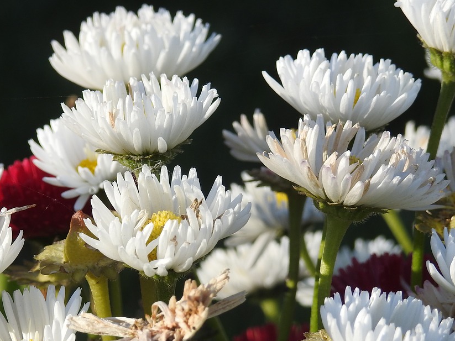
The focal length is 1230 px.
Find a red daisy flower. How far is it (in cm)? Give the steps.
Location: (36, 194)
Edges: (4, 171), (65, 234)
Span in the image = √((65 − 4)² + (234 − 171)²) = 88 px
Physical span ≈ 2.5 cm
Depth = focal length × physical span / span in the image = 1230 × 2.5 / 88 = 34.9 cm
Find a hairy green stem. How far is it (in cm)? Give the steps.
Location: (327, 264)
Edges: (313, 330), (336, 217)
Span in the image = √((336 − 313)² + (330 − 217)²) = 115 px
Physical span ≈ 2.7 cm
Depth = focal length × physical span / span in the image = 1230 × 2.7 / 115 = 28.9 cm
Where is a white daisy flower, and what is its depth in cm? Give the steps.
Location: (355, 167)
Edges: (269, 146), (444, 188)
Span in the image = √((444 − 269)² + (188 − 146)²) = 180 px
Physical span ≈ 4.0 cm
Depth = focal length × physical span / span in the image = 1230 × 4.0 / 180 = 27.3 cm
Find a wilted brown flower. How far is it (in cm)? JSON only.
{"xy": [151, 334], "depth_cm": 24.7}
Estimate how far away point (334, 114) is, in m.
0.296
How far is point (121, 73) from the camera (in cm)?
34.2
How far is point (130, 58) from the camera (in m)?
0.337
